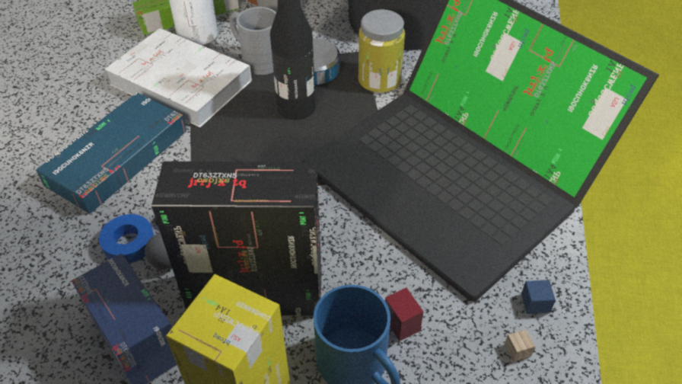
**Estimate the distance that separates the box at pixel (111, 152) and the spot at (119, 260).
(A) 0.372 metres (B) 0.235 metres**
B

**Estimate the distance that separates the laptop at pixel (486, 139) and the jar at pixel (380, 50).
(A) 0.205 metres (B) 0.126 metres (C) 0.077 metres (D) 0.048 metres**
A

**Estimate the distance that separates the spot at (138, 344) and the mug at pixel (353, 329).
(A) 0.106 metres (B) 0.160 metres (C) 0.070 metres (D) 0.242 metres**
D

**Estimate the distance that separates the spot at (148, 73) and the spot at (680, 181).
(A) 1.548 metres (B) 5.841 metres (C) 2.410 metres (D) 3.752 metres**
A

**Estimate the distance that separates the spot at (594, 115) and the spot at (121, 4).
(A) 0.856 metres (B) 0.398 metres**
A

